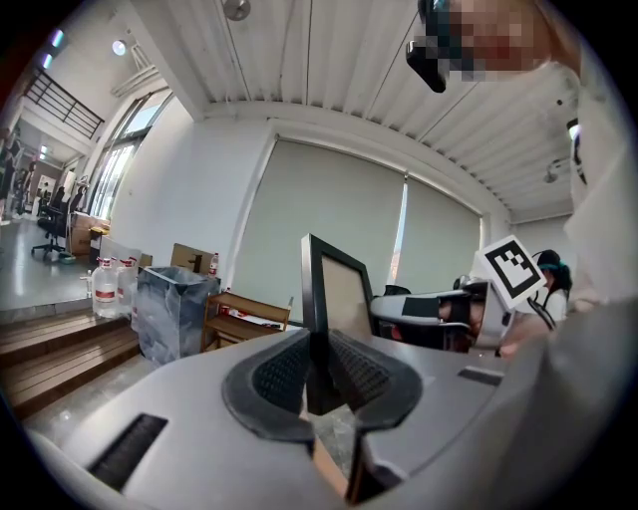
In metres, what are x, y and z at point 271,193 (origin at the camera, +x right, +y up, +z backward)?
(-0.536, 0.700, -1.618)

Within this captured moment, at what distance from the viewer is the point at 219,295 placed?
4.050 feet

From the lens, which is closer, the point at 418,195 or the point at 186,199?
the point at 186,199

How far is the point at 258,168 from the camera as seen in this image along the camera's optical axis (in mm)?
1515

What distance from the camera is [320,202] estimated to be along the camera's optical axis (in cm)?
166.3

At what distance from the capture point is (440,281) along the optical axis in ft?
5.775

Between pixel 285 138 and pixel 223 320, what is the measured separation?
222.8 cm

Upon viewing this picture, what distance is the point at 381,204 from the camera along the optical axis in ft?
5.683

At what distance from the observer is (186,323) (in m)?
0.852

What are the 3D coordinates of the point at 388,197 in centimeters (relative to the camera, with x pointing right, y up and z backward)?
(88.7, 72.4, -174.5)

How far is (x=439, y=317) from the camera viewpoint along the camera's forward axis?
11.5 centimetres

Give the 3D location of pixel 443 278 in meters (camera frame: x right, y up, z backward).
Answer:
(1.769, -0.340, -1.767)

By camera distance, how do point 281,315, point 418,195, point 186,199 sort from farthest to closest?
point 418,195
point 186,199
point 281,315

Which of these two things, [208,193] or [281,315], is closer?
[281,315]

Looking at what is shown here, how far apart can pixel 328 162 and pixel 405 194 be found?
1.089m

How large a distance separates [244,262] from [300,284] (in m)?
0.664

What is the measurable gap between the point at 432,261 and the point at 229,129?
317.1 cm

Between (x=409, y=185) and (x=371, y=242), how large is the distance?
3.359 ft

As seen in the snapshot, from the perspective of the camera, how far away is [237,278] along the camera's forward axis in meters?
1.547

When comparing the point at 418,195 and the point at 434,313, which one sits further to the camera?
the point at 418,195

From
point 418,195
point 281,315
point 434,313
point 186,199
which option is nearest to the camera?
point 434,313

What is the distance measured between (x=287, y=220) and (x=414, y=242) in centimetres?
159.7

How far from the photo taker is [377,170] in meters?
1.748
